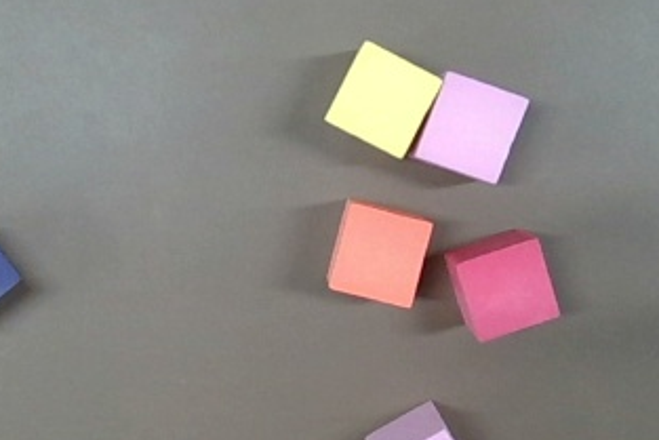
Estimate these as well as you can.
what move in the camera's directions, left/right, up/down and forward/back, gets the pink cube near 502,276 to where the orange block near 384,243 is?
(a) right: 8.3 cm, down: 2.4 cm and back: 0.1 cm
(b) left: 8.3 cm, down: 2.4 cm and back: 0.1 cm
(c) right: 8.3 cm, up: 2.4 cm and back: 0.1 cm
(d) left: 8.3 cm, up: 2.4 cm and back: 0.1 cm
(d) left: 8.3 cm, up: 2.4 cm and back: 0.1 cm
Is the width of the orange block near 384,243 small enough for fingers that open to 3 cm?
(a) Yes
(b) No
(b) No
